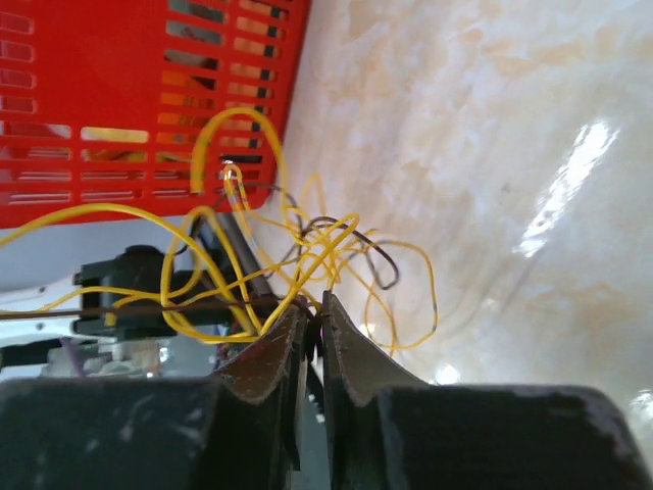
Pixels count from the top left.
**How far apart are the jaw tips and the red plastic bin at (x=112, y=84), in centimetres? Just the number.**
23.0

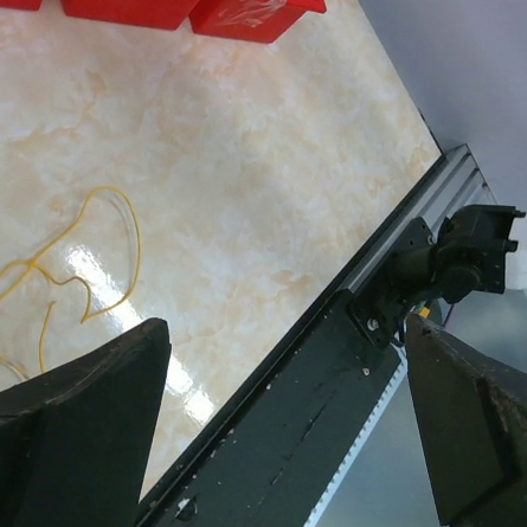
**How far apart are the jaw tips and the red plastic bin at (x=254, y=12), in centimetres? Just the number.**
37.8

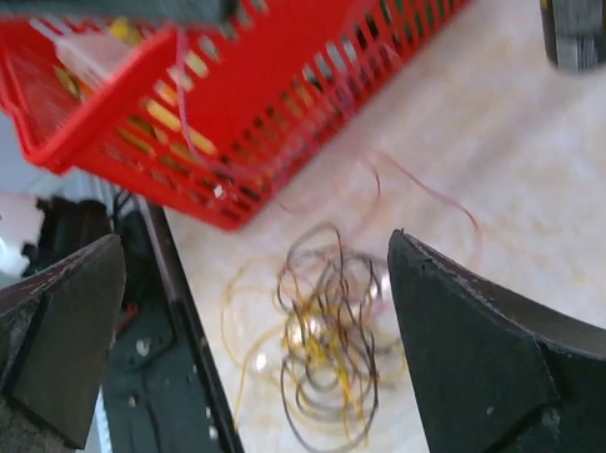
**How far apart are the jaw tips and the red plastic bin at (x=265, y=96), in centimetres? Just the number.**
29.0

